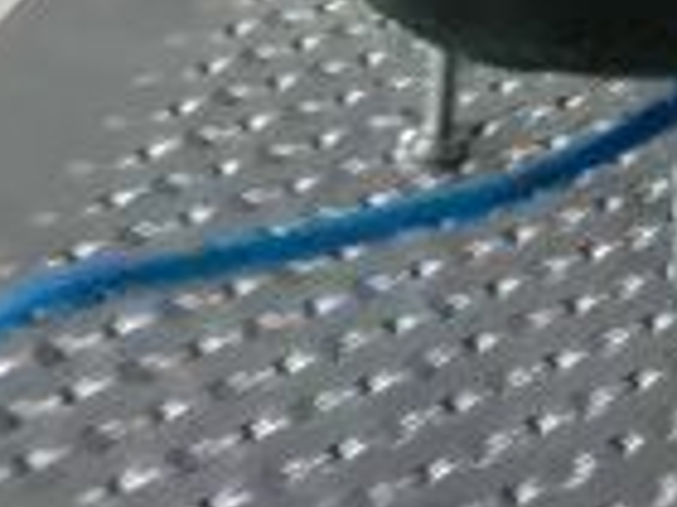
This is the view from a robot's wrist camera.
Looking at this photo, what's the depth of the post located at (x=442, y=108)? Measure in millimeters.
about 398mm
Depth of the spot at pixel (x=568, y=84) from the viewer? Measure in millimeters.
about 429mm
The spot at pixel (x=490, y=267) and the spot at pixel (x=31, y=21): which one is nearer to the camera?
the spot at pixel (x=490, y=267)
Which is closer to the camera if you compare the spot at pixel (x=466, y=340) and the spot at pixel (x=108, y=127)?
the spot at pixel (x=466, y=340)
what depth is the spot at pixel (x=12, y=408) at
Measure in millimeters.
about 342mm
